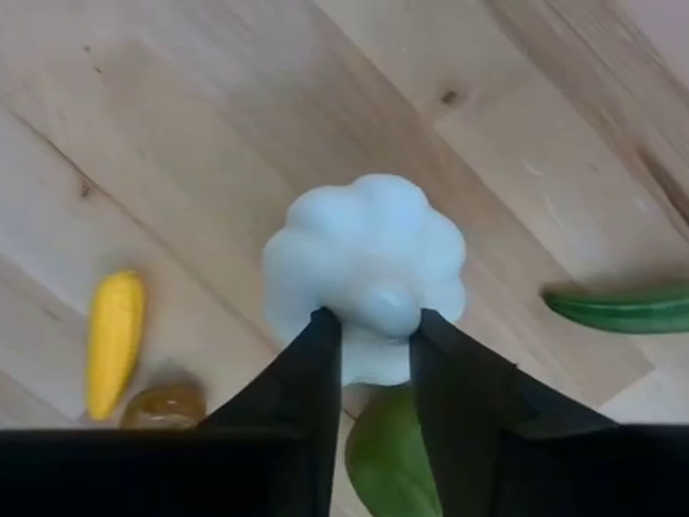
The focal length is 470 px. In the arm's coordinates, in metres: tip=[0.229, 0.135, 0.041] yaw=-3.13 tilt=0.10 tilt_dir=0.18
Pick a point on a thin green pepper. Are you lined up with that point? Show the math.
Thin green pepper: at (685, 308)
Spot straight below the gripper: (385, 333)
Error right in the picture ≈ 0.094 m
Error up in the picture ≈ -0.011 m (measured parallel to the ground, though from here the point appears above the landing spot)
Picture right, in the arm's axes = (cos(yaw), sin(yaw)) = (cos(-3.13), sin(-3.13)) = (-1.000, -0.012)
Picture up, in the arm's axes = (-sin(yaw), cos(yaw)) = (0.012, -1.000)
Move = error right × picture right + error up × picture up = 0.094 × (-1.000, -0.012) + (-0.011) × (0.012, -1.000) = (-0.094, 0.010) m
Target = tip + move = (0.229, 0.135) + (-0.094, 0.010) = (0.135, 0.145) m
Length of the move = √((-0.094)² + 0.010²) = 0.095 m
Lined up (within 0.02 m)? 0.095 ≥ 0.02, so no
